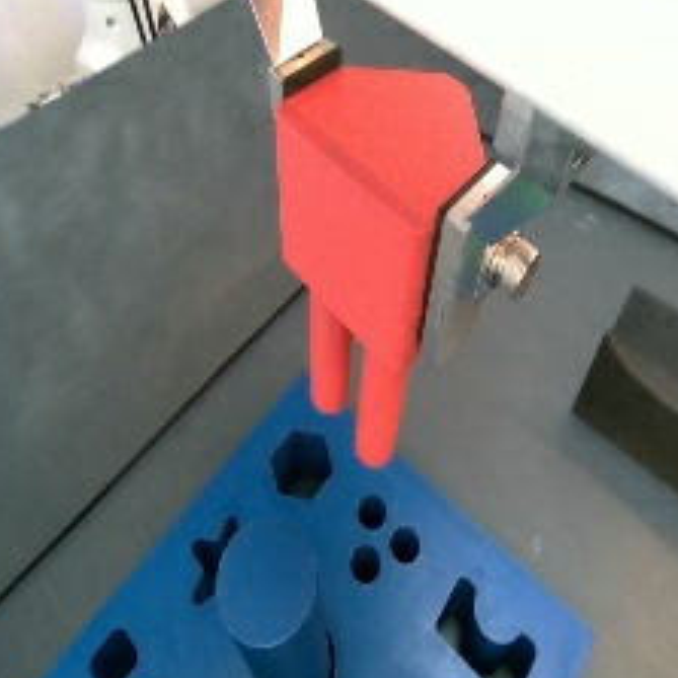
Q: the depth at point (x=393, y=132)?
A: About 5.1in from the camera.
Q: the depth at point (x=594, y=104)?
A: About 2.6in from the camera.
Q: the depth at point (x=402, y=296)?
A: About 4.8in from the camera.
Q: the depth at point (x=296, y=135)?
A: About 5.1in from the camera.
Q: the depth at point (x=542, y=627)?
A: About 10.5in from the camera.
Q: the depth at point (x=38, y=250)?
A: About 14.0in from the camera.
